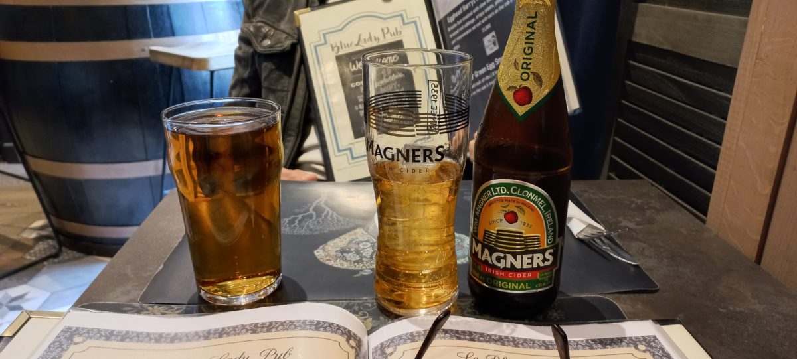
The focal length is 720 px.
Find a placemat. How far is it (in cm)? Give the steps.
Pixel: (378, 315)
Edges: (80, 307), (621, 311)
Span in pixels = √((621 - 80)² + (311 - 307)²) = 541 px
Actual span ≈ 40.5 cm
Distance from the camera = focal length · actual span / span in pixels = 720 · 40.5 / 541 = 53.9 cm
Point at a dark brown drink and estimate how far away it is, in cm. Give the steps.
Pixel: (228, 198)
Edges: (219, 107), (242, 297)
Span in pixels = √((242 - 219)² + (297 - 107)²) = 191 px
Actual span ≈ 14.2 cm
Distance from the camera = focal length · actual span / span in pixels = 720 · 14.2 / 191 = 53.5 cm
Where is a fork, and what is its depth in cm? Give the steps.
Pixel: (609, 248)
Edges: (590, 237), (637, 265)
Span in pixels = √((637 - 590)² + (265 - 237)²) = 55 px
Actual span ≈ 4.9 cm
Distance from the camera = focal length · actual span / span in pixels = 720 · 4.9 / 55 = 64.1 cm
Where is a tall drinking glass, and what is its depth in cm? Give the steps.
Pixel: (415, 171)
Edges: (413, 314), (418, 49)
Span in pixels = √((418 - 413)² + (314 - 49)²) = 265 px
Actual span ≈ 19.0 cm
Distance from the camera = focal length · actual span / span in pixels = 720 · 19.0 / 265 = 51.6 cm
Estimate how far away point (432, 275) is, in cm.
53.6
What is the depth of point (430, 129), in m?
0.506
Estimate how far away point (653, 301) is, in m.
0.559
